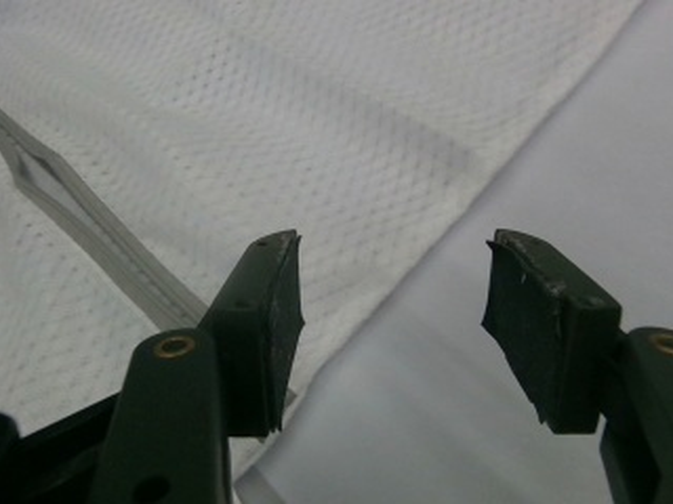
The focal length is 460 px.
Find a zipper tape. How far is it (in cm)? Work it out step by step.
Position in the image: (83, 211)
Edge pixels: (38, 205), (72, 171)
Size in the image = √((72 - 38)² + (205 - 171)²) = 48 px
Actual size ≈ 1.9 cm
Depth = focal length × actual size / size in the image = 460 × 1.9 / 48 = 18.2 cm
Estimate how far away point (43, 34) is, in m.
0.238
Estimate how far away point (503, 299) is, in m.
0.093
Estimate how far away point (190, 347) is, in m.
0.069
